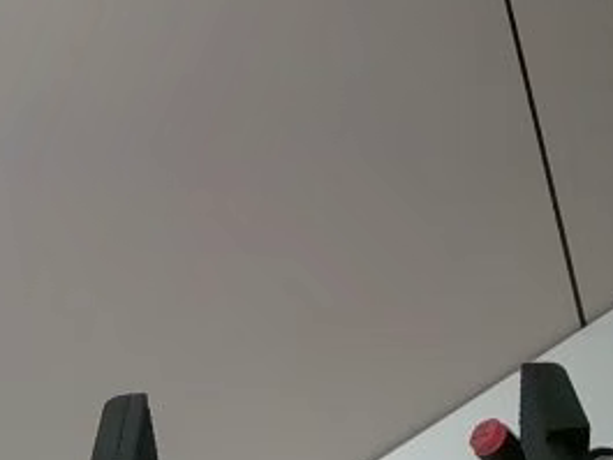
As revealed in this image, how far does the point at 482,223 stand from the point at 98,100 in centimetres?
26.0

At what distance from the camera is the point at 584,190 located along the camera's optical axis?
61.8 cm

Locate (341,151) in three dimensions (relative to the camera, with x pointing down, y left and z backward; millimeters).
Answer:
(-46, -20, -523)

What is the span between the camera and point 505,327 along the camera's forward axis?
24.21 inches

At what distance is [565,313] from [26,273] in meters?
0.36

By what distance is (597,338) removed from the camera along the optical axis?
2.063 ft

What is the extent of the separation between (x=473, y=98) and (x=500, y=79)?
0.076ft

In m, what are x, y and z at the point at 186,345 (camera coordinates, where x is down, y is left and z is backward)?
(0.062, 0.066, -0.511)

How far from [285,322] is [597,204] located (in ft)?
0.79

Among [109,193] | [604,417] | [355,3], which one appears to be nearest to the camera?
[109,193]

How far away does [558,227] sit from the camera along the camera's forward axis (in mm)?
617

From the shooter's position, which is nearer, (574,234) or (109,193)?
(109,193)

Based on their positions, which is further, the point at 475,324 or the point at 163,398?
the point at 475,324

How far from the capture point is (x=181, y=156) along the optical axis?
48.0 centimetres

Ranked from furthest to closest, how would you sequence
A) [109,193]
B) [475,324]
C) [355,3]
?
1. [475,324]
2. [355,3]
3. [109,193]

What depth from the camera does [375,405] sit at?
582 millimetres

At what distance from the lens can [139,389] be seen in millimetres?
505

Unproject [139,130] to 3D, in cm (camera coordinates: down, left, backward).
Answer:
(-5.1, 8.5, -46.5)

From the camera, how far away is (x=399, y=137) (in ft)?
1.77

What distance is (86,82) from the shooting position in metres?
0.45

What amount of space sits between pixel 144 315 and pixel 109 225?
0.06 meters

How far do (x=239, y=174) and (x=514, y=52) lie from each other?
196 millimetres

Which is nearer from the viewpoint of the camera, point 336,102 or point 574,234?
point 336,102
